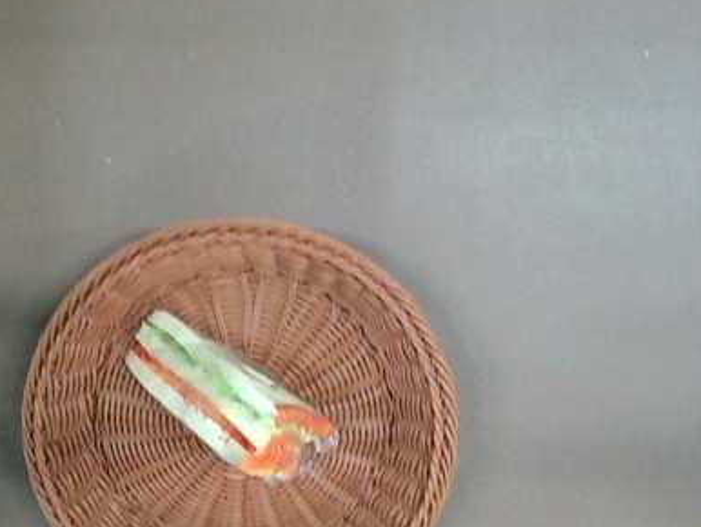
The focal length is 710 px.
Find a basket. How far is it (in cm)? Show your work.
Position in the image: (77, 467)
Opposite edges: (22, 425), (456, 425)
Span in the image = 456 - 22 = 434 px
Actual span ≈ 29.3 cm
Depth = focal length × actual span / span in the image = 710 × 29.3 / 434 = 47.9 cm
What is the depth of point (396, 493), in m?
0.504
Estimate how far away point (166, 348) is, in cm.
46.9
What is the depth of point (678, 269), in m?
0.498
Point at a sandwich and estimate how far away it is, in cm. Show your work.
Position in the image: (227, 398)
Opposite edges: (200, 437), (249, 366)
Span in the image = √((249 - 200)² + (437 - 366)²) = 86 px
Actual span ≈ 5.3 cm
Depth = focal length × actual span / span in the image = 710 × 5.3 / 86 = 43.8 cm
